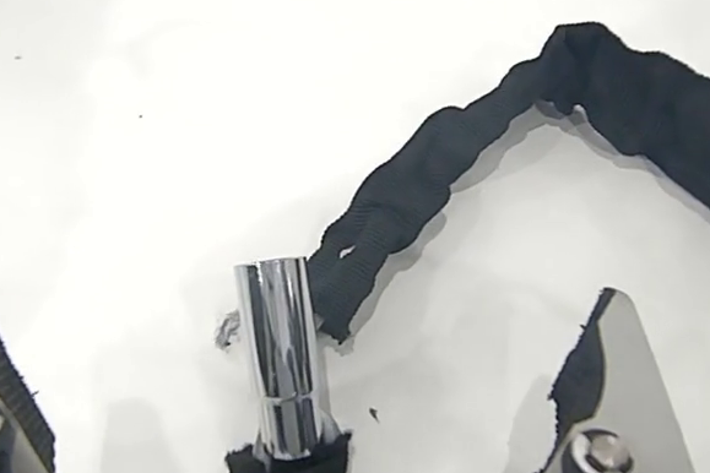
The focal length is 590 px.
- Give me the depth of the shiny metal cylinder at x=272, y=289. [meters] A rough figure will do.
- 0.14 meters.
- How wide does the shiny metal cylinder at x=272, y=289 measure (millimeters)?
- 17 millimeters.
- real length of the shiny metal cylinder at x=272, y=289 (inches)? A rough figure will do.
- 2 inches.
